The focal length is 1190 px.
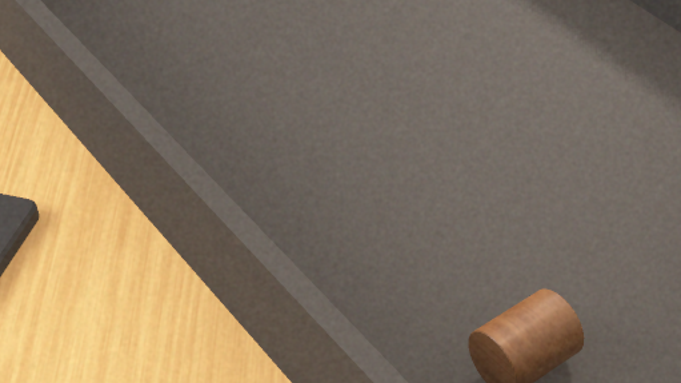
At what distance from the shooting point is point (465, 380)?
613 millimetres

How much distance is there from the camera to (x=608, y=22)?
0.836 meters

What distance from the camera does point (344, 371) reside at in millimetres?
549

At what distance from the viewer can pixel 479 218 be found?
698 mm

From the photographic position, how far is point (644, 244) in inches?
26.75

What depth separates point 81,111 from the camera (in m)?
0.726

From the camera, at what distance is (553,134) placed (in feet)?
2.463

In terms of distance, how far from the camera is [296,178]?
72.7 cm

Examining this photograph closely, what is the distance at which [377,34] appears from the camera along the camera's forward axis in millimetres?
831
